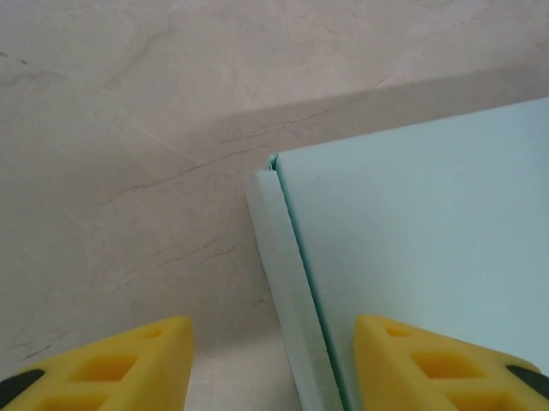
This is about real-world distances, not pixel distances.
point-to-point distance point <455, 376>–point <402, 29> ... 6.5 inches
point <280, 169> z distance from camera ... 4.0 inches
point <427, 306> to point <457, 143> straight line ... 2.2 inches
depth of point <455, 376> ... 2.7 inches
